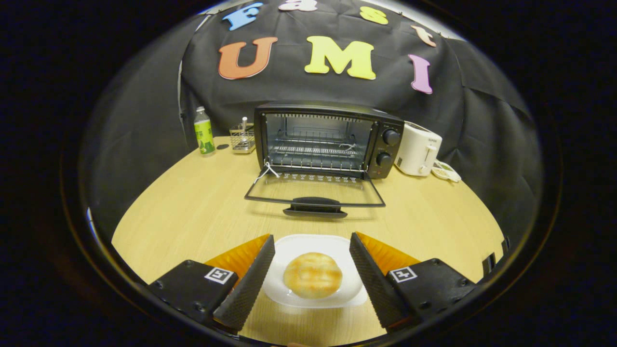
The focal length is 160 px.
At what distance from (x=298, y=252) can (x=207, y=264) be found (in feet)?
0.538

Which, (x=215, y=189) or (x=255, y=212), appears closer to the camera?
(x=255, y=212)

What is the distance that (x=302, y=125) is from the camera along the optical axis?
0.515m

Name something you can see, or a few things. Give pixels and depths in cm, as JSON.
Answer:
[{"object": "open toaster oven door", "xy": [314, 192], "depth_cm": 35.9}, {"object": "wooden table", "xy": [192, 212], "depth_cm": 26.5}]

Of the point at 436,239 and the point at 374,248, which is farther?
the point at 436,239

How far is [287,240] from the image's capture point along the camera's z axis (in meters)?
0.238

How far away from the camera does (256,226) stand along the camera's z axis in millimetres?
261

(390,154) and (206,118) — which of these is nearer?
(390,154)

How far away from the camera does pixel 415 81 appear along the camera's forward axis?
0.538 metres

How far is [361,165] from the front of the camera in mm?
377

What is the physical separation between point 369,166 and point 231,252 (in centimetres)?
35.0

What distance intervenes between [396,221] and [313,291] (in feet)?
0.770

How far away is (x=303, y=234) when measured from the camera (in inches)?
9.85

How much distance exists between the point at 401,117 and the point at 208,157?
903 mm

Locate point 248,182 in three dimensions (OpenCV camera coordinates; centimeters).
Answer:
(-16.0, 0.9, 37.5)

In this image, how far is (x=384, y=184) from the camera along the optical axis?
402 millimetres

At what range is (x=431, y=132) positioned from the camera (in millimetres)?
386

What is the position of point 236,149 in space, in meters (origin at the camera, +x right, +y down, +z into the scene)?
(-0.259, -0.119, 0.493)
